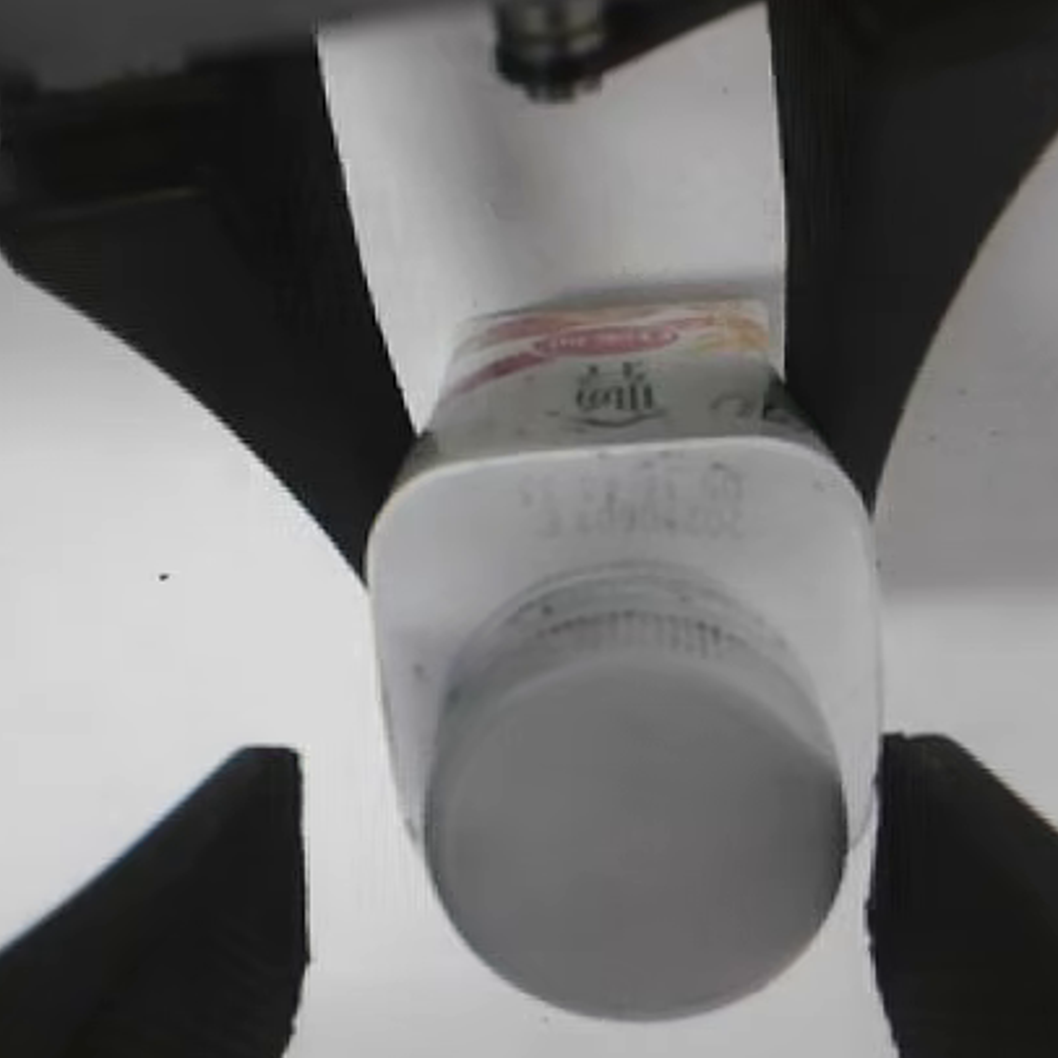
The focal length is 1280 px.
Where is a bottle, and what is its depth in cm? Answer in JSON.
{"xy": [629, 590], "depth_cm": 12.2}
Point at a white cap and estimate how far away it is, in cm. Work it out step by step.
Pixel: (634, 832)
Edge pixels: (635, 577), (635, 1017)
Span in pixels = 1017 - 577 = 440 px
True span: about 4.1 cm
Depth = focal length * true span / span in pixels = 1280 * 4.1 / 440 = 11.9 cm
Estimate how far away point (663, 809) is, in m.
0.11
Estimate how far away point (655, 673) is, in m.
0.11
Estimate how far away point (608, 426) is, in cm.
14.1
